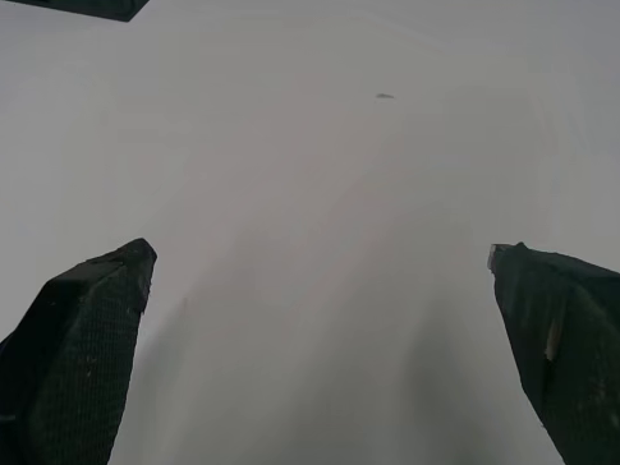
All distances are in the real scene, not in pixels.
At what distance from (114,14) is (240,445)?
8.67 inches

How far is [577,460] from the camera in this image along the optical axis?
75 mm

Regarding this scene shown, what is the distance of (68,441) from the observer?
6.4 cm

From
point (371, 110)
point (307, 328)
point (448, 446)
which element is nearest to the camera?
point (448, 446)

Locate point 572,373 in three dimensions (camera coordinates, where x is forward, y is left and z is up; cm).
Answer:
(7.6, -3.8, -2.1)

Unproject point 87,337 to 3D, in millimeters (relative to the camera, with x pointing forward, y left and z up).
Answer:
(70, 32, -15)

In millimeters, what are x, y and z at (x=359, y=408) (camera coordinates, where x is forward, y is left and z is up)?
(132, -13, -45)

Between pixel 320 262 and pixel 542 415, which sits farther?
pixel 320 262

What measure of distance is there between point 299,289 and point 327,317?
13mm

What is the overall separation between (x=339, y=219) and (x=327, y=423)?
2.59 inches

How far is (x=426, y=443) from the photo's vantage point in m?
0.123

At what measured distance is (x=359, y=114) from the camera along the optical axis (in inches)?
7.83

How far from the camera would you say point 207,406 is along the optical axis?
5.23 inches

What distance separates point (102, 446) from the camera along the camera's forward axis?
7.7 cm

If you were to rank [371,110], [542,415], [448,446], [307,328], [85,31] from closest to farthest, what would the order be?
[542,415] < [448,446] < [307,328] < [371,110] < [85,31]

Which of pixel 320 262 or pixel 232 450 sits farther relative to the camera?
pixel 320 262

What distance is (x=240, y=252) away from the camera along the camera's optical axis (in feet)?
0.534

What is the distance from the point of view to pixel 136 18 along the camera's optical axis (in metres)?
0.250

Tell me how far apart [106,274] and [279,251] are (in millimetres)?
86

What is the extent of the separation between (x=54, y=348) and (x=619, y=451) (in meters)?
0.073

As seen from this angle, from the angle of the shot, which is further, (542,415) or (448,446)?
(448,446)

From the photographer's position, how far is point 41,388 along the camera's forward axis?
58mm

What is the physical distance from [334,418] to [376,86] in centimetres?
13.5
